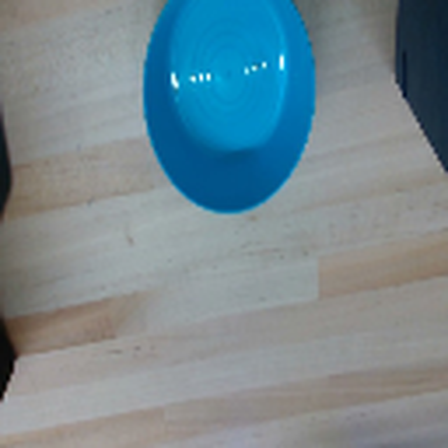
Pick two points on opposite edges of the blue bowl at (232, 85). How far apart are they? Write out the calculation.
Real size ~ 12.6 cm
Opposite edges: (145, 106), (313, 106)
Size in pixels = 313 - 145 = 168 px
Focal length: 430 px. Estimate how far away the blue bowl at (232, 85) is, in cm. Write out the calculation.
Depth = focal length * real size / size in pixels = 430 * 12.6 / 168 = 32.2 cm
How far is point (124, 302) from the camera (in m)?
0.405
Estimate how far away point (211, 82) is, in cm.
34.0
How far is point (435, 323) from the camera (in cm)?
41.4
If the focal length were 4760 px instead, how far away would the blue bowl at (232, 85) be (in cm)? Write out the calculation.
Depth = focal length * real size / size in pixels = 4760 * 12.6 / 168 = 357.0 cm
